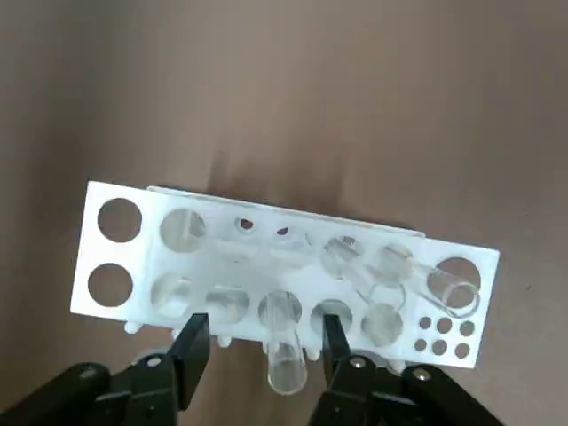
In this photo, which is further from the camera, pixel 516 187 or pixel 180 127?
pixel 516 187

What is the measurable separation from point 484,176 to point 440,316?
0.153 metres

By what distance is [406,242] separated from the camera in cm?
18.1

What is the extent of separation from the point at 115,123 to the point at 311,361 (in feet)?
0.802

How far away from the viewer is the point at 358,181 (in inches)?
10.88

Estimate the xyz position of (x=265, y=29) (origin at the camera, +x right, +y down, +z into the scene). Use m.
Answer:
(-0.015, -0.145, 0.264)

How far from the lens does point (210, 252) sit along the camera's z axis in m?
0.173

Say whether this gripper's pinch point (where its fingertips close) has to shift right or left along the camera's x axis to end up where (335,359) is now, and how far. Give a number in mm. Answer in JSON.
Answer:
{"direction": "right", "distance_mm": 24}

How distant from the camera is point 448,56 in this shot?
275mm

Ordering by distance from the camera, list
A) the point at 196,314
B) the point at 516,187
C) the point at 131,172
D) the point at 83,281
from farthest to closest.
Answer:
the point at 516,187 > the point at 131,172 > the point at 83,281 > the point at 196,314

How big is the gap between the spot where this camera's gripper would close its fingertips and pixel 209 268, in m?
0.043

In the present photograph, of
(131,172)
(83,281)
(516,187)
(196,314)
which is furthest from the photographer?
(516,187)

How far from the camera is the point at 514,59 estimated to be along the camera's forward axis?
27.9cm

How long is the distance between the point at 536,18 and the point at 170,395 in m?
0.366

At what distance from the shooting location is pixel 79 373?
9.9cm

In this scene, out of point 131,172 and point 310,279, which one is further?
point 131,172

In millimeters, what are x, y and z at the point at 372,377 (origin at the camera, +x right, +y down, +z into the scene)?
(25, 46, 98)

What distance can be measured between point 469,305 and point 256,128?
190 millimetres

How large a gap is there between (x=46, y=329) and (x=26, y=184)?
114 mm

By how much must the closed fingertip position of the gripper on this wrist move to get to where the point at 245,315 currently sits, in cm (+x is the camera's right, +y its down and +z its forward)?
(-1.2, -0.1, 1.8)

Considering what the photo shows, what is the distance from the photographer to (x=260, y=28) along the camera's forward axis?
0.263 meters

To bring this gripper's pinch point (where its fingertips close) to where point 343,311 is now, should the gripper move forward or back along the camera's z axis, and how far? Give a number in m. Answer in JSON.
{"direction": "forward", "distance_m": 0.023}

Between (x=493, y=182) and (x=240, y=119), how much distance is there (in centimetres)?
21.4

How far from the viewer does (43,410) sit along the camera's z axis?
85mm

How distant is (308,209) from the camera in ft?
0.902

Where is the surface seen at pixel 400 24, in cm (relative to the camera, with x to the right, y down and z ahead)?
(9.1, -15.3, 27.1)
